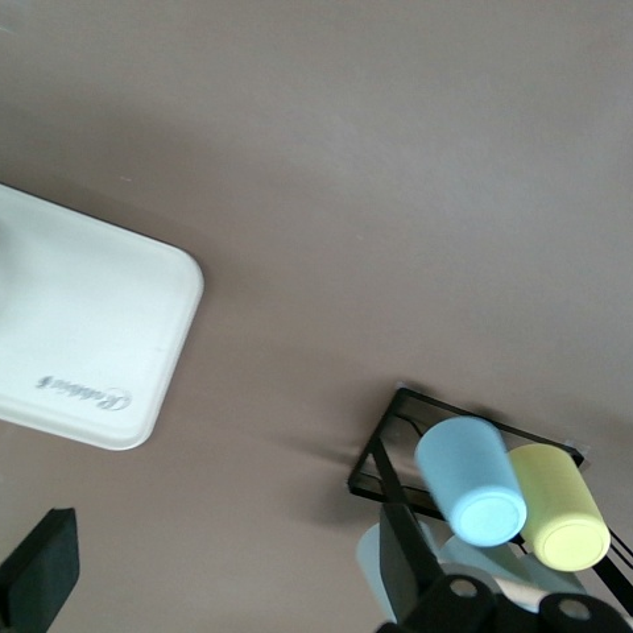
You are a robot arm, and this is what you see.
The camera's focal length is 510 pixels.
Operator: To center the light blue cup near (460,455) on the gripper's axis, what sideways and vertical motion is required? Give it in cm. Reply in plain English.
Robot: The in-plane displacement from the gripper axis to the light blue cup near (460,455) amounts to 16.8 cm to the right and 6.6 cm down.
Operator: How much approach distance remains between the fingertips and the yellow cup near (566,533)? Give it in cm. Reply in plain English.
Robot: Moving straight along its axis, the tool tip reaches the level of the yellow cup near (566,533) after 21.8 cm.
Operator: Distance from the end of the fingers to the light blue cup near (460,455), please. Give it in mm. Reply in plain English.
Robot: The separation between the fingertips and the light blue cup near (460,455) measures 299 mm.
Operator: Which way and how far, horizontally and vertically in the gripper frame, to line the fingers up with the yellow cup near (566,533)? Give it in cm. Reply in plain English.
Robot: The alignment correction needed for the yellow cup near (566,533) in the gripper's frame is 24.4 cm to the right and 12.1 cm down.
